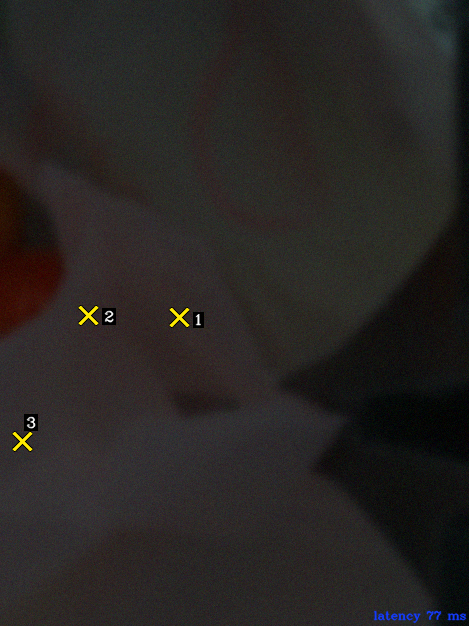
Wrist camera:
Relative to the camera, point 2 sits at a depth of 14 centimetres.
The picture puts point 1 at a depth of 14 centimetres.
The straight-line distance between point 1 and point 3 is 3 centimetres.
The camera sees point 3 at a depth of 13 centimetres.
